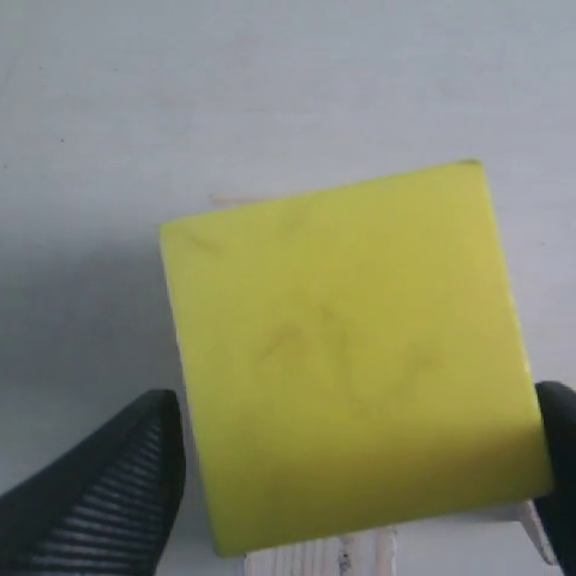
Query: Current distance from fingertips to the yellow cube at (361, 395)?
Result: Approx. 2.2 cm.
